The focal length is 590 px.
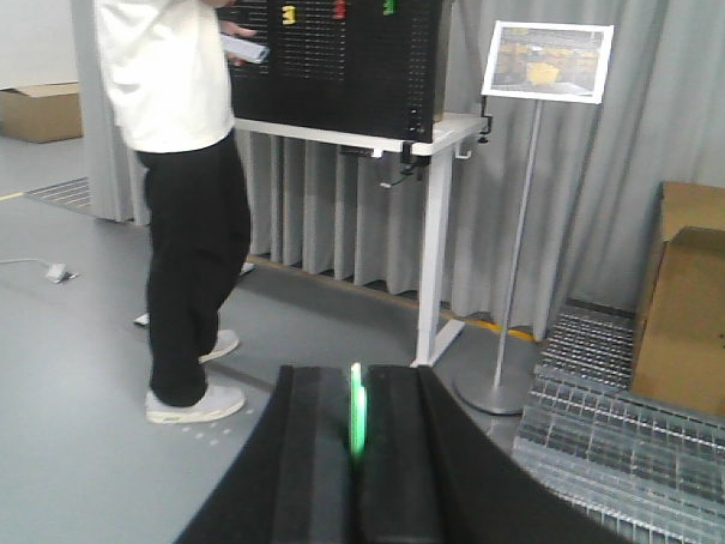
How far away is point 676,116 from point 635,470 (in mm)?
1106

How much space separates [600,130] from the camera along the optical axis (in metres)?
1.950

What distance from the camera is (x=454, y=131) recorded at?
1613mm

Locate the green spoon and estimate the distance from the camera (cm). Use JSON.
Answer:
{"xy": [357, 419], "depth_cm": 9.6}

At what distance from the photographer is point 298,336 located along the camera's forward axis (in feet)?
7.203

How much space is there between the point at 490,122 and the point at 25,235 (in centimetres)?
242.3

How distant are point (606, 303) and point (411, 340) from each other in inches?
28.99

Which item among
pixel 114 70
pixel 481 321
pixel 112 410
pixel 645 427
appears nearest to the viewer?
pixel 114 70

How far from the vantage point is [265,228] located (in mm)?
2725

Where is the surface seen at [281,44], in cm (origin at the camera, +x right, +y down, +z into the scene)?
(-22.3, -62.3, 160.6)

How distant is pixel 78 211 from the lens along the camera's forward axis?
3.369 metres

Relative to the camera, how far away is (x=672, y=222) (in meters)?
1.550

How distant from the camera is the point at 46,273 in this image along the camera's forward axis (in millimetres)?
2617

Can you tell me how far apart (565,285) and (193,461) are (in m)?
1.408

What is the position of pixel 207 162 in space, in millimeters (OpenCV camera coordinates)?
(-364, -259, 1385)

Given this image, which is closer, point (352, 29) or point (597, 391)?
point (352, 29)

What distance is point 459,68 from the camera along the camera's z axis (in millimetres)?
2009
